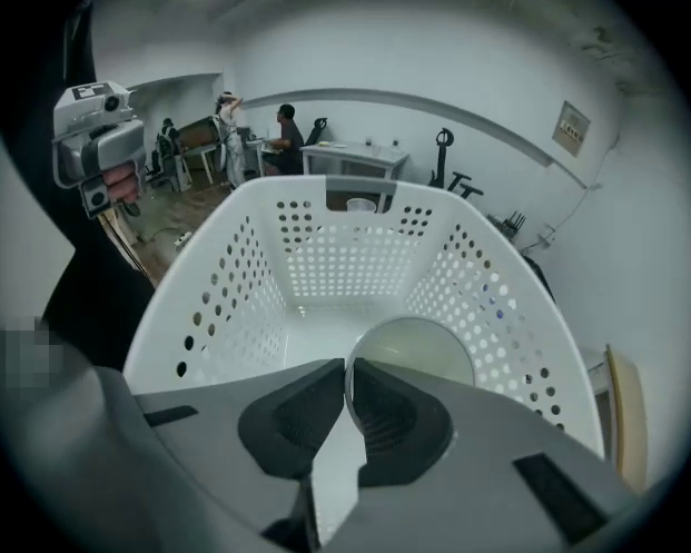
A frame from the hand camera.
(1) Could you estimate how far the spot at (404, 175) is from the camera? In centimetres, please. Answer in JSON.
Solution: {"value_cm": 208.0}
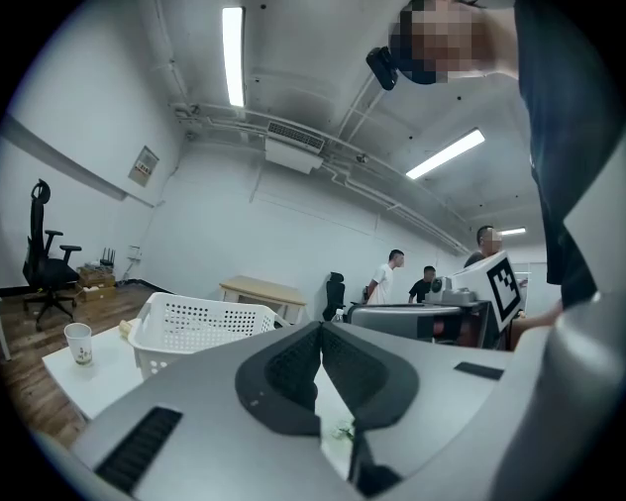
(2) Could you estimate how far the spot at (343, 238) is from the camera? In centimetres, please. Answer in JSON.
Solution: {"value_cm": 293.7}
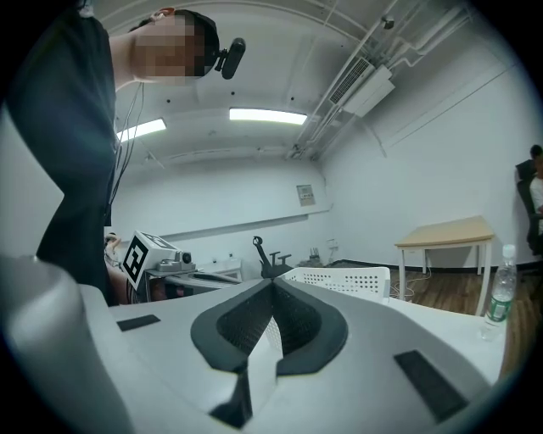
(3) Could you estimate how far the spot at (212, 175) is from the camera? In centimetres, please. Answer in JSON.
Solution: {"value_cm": 274.1}
